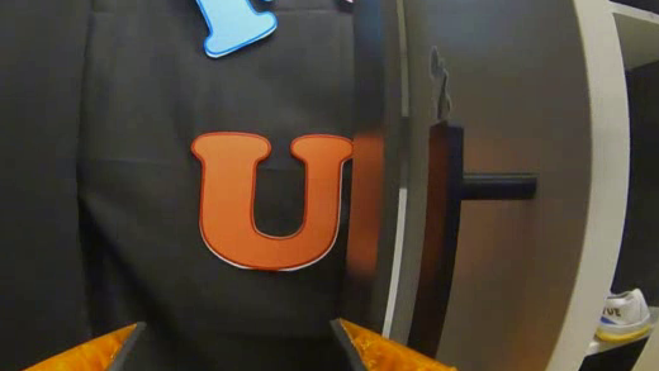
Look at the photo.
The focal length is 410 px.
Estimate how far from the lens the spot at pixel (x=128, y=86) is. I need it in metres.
0.744 m
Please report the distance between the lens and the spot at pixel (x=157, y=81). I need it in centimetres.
77.9 cm
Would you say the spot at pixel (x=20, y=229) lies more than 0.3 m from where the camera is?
Yes
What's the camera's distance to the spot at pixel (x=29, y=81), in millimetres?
550 mm
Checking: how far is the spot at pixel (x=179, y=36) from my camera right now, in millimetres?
803 mm
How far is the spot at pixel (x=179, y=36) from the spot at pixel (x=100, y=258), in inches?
23.3 in
